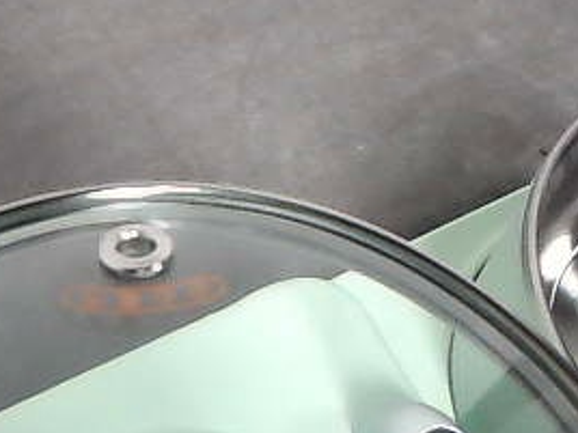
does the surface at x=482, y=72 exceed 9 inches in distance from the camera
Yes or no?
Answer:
yes
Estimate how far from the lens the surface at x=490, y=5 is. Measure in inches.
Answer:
20.8 inches, roughly.
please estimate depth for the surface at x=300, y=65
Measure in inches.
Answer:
Its depth is about 19.6 inches.
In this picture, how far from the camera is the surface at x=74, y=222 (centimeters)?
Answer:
17.5 centimeters.
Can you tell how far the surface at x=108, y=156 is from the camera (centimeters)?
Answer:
Somewhere near 45.8 centimeters.
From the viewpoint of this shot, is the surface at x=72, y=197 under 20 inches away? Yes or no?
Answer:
yes
